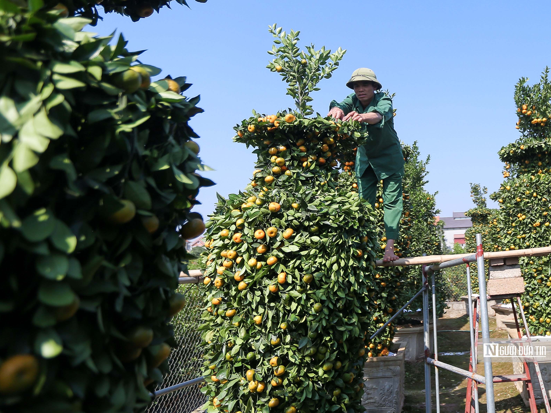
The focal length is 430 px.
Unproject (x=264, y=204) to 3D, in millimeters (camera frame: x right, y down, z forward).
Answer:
(-79, -18, 3195)

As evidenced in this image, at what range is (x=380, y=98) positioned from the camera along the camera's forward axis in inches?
174

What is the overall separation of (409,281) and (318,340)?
627 cm

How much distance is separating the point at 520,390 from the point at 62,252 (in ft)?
25.1

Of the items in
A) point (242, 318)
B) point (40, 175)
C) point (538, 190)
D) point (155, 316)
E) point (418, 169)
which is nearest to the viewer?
point (40, 175)

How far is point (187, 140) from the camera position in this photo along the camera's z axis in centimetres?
155

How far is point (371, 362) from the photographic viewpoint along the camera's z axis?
5356mm

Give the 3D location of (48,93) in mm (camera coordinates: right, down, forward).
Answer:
(-532, -264, 1002)

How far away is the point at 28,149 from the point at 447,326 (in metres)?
15.0

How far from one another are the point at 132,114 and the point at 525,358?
17.9ft

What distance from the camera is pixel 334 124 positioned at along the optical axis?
143 inches

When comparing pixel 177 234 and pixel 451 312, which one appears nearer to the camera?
pixel 177 234

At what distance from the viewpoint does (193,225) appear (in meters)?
1.51

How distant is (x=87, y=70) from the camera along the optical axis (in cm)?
114

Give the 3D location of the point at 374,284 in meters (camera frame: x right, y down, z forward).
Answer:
(0.80, 0.63, 3.47)

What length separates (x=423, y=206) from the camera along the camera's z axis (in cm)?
1200

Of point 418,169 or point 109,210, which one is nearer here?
point 109,210

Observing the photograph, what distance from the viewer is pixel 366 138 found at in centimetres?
393

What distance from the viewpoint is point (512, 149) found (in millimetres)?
7336

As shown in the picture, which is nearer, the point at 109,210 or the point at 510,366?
the point at 109,210

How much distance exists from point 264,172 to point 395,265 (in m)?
1.66

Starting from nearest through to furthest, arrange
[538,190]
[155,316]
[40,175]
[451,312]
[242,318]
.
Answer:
[40,175] → [155,316] → [242,318] → [538,190] → [451,312]

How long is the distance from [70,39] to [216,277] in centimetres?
234
